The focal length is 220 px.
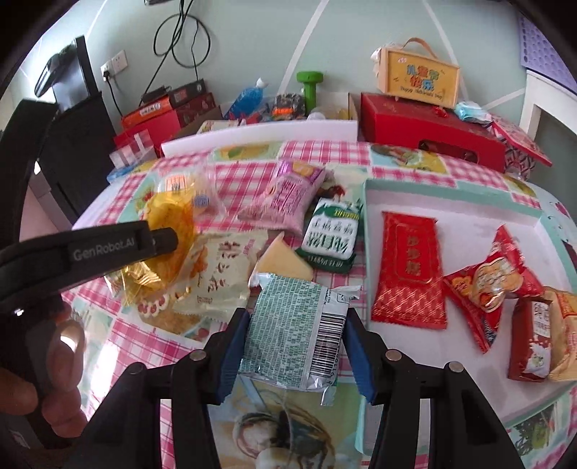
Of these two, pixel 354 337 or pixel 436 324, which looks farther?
pixel 436 324

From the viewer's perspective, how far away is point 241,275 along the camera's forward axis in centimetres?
16.8

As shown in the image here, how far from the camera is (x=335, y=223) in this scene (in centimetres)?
18.2

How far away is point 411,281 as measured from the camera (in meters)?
0.152

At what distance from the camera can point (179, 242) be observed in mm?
165

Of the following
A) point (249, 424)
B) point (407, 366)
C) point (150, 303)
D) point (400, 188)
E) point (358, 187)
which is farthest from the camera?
point (358, 187)

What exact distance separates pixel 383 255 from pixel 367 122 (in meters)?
0.404

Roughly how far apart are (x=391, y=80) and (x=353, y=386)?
0.589 meters

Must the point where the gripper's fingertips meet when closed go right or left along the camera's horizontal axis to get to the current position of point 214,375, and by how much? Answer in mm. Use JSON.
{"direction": "left", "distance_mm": 28}

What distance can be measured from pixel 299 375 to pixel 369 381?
3.8 centimetres

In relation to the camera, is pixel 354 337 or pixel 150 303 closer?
pixel 354 337

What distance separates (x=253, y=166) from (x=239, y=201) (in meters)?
0.065

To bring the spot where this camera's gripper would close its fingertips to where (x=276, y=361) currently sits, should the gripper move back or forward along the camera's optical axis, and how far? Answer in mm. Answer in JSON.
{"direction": "back", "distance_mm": 32}

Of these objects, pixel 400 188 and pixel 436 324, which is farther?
pixel 400 188

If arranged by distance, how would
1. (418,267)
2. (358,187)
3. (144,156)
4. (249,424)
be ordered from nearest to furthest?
(249,424) < (418,267) < (358,187) < (144,156)

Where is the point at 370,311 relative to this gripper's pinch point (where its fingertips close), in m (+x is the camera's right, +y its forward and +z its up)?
(0.053, 0.015, -0.003)

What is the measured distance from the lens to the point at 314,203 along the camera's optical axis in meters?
0.234

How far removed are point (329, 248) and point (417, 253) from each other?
3.01 inches

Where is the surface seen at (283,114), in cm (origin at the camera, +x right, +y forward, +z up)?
(-2.1, 47.9, 35.2)

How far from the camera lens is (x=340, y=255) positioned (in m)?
0.166

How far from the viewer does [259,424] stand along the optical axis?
0.113 metres

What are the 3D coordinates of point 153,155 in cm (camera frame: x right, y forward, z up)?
(-39.6, 49.6, 28.2)

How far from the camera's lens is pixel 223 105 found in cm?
57.1

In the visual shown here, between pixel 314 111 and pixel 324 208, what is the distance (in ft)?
1.126

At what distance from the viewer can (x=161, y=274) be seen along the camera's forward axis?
0.468ft

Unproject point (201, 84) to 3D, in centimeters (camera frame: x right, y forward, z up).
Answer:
(-28.1, 49.2, 52.3)

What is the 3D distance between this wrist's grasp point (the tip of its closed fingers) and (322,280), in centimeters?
5.8
